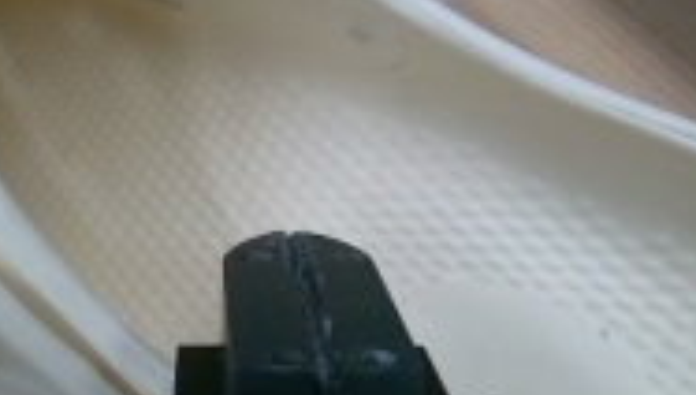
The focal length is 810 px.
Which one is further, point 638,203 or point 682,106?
point 682,106

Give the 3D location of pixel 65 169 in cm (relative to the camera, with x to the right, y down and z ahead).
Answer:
(-6.7, -0.7, 18.5)

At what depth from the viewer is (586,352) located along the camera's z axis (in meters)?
0.15

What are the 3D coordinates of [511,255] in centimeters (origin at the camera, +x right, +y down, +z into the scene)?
(3.2, 1.2, 16.7)

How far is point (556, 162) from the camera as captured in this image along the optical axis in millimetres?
166

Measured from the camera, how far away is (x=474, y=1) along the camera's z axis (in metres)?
0.21

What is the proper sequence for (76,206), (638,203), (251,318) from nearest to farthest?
(251,318)
(638,203)
(76,206)

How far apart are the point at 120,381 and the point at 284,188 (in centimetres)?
8.6

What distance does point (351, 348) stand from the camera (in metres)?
0.08

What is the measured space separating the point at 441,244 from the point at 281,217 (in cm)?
3.4

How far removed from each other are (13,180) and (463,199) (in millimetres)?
102

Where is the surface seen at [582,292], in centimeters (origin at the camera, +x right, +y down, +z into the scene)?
(4.3, 1.8, 15.9)

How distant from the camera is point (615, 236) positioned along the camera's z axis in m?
0.16

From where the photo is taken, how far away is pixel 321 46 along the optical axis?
175mm

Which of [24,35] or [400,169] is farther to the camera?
[24,35]

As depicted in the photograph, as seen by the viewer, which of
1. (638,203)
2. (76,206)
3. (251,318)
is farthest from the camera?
(76,206)

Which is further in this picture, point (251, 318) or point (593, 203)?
point (593, 203)

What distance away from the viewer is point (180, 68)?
189 millimetres

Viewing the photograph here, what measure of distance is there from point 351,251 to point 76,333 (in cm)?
3.7

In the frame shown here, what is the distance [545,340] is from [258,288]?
80 millimetres

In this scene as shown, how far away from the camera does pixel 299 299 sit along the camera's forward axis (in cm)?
9.2

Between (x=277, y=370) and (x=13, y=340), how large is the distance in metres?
0.04

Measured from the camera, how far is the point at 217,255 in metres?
0.17
